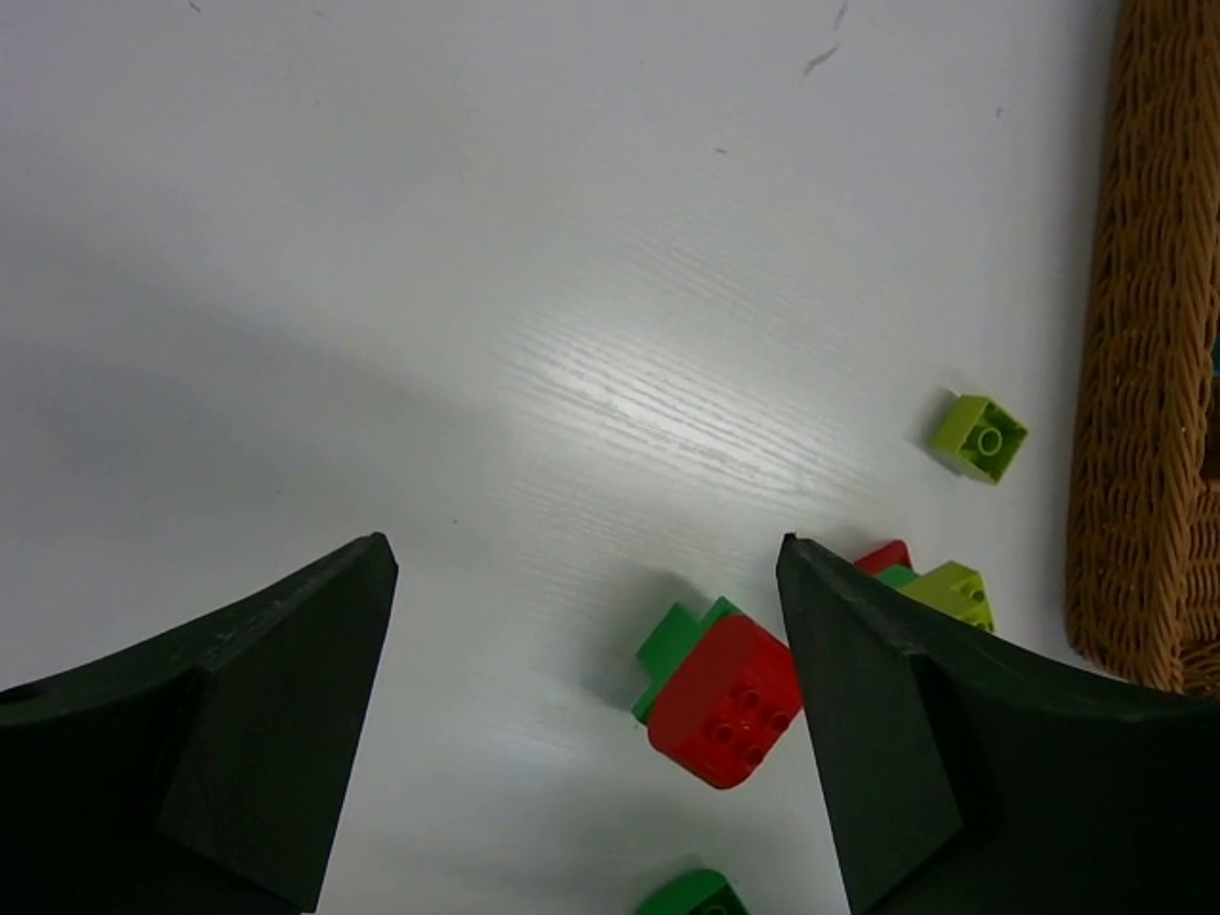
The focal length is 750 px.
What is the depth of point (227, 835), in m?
0.087
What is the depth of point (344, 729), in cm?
12.3
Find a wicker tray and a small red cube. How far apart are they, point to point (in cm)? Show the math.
Wicker tray: pixel (1146, 500), depth ≈ 35.4 cm
Small red cube: pixel (731, 700), depth ≈ 27.6 cm
Gap across the image ≈ 22.3 cm
Depth gap = 35.4 − 27.6 = 7.8 cm
Straight-line distance = √(gap across the image² + depth gap²) = √(22.3² + 7.8²) = 23.6 cm
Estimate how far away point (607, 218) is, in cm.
31.1
